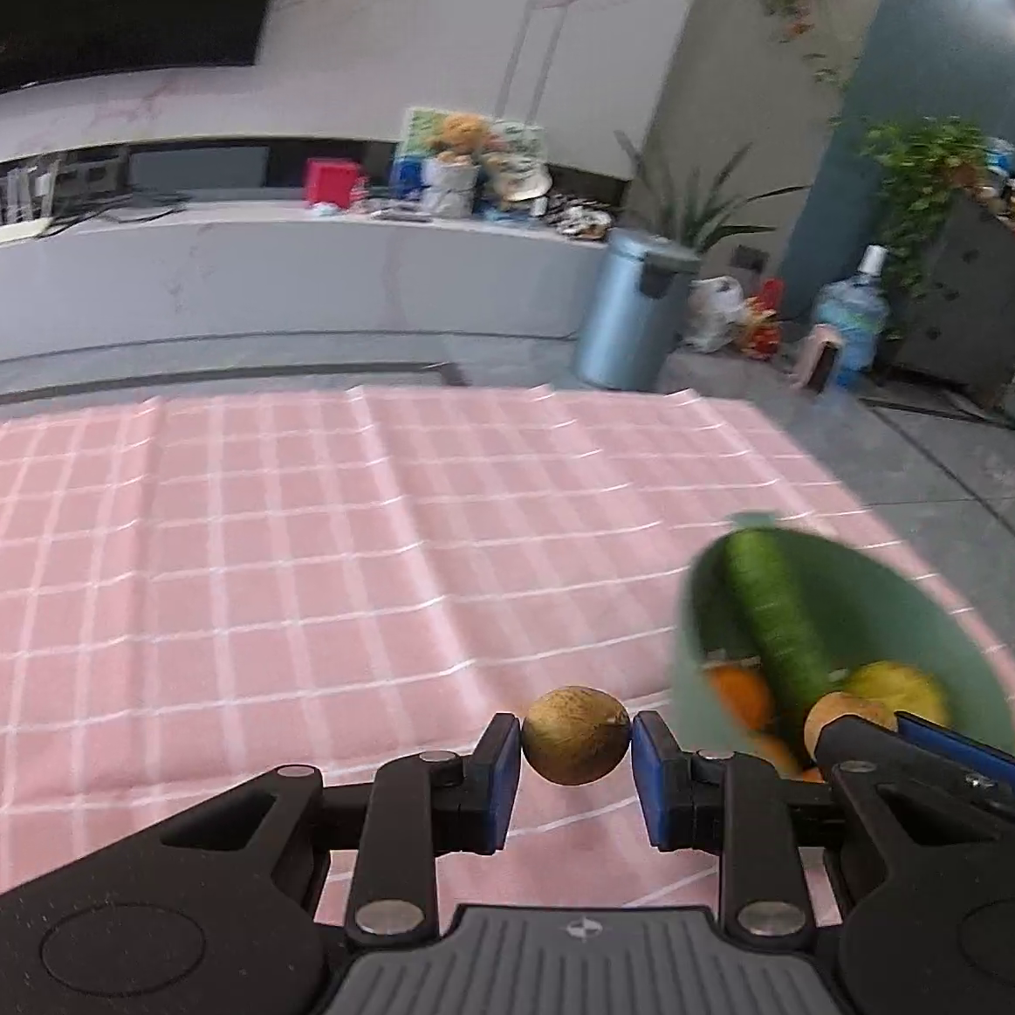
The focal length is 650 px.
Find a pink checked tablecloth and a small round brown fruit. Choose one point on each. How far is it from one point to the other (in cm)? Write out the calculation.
Pink checked tablecloth: pixel (231, 558), depth ≈ 33.3 cm
Small round brown fruit: pixel (578, 735), depth ≈ 14.4 cm
Difference in the image plane ≈ 20.3 cm
Depth difference = 33.3 - 14.4 = 18.9 cm
Straight-line distance = sqrt(difference in the image plane^2 + depth difference^2) = sqrt(20.3^2 + 18.9^2) = 27.7 cm
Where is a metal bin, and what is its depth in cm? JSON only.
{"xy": [637, 310], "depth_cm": 150.7}
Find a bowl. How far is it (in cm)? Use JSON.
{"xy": [929, 620], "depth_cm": 34.5}
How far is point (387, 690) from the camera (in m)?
0.30
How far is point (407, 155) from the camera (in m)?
1.47
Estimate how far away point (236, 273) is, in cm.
129.2
